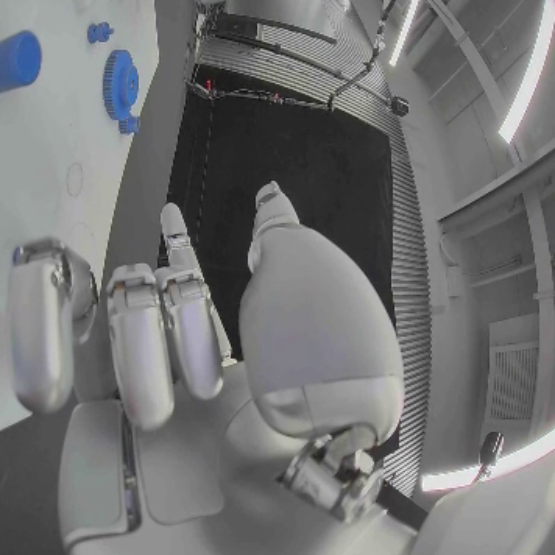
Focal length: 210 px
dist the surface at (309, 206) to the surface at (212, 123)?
~584 mm
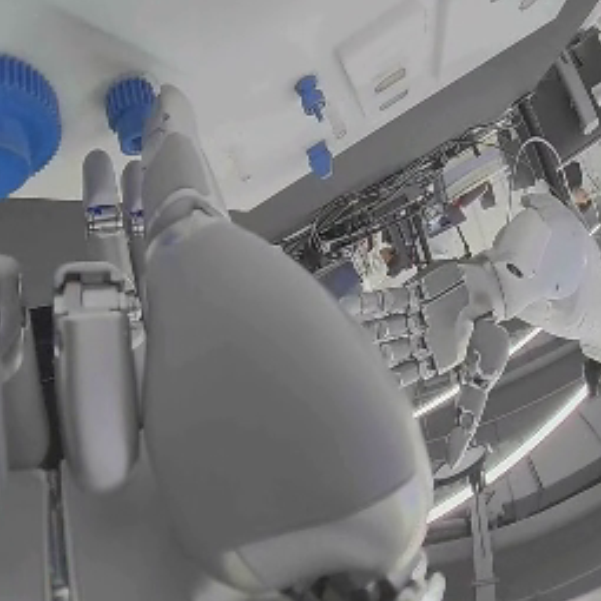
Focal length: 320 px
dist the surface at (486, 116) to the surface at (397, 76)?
~481 mm
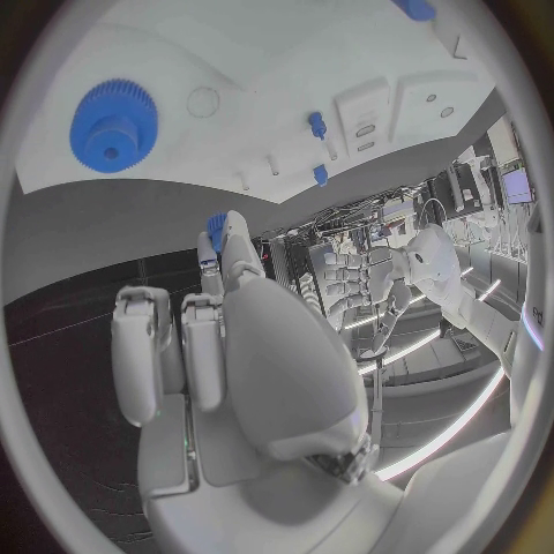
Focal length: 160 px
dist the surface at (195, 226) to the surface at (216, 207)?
~81 mm
